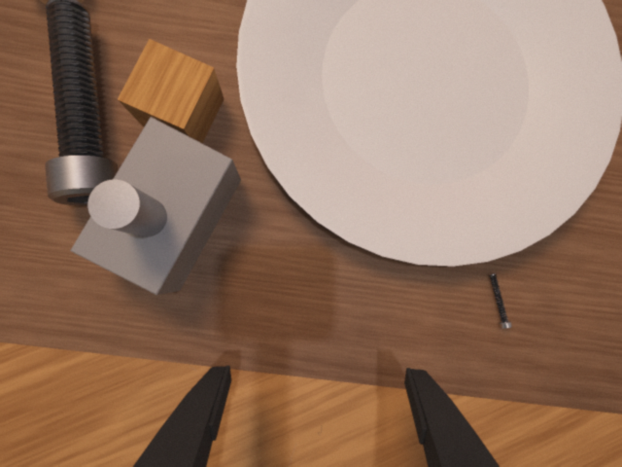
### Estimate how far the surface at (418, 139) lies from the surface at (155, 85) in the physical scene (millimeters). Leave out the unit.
140

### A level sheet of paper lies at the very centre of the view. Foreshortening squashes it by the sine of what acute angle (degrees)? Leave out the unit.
83

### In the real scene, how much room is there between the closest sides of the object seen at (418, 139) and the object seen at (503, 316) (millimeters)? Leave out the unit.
17

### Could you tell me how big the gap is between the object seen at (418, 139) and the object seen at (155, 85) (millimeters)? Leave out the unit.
10

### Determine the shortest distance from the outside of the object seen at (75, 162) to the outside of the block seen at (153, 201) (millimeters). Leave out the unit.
6

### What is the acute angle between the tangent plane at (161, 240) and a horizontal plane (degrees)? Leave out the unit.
0

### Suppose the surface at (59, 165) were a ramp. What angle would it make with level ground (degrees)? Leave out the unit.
12

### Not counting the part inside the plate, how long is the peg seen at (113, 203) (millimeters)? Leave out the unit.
33

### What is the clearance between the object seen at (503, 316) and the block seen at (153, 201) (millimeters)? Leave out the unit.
148

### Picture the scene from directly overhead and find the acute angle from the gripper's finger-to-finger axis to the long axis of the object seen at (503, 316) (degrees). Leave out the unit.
77

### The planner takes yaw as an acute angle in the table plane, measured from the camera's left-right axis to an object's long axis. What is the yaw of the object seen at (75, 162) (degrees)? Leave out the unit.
82

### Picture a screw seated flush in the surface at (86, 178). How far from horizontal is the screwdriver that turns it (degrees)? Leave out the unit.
61

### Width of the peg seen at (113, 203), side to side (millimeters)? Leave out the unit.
17

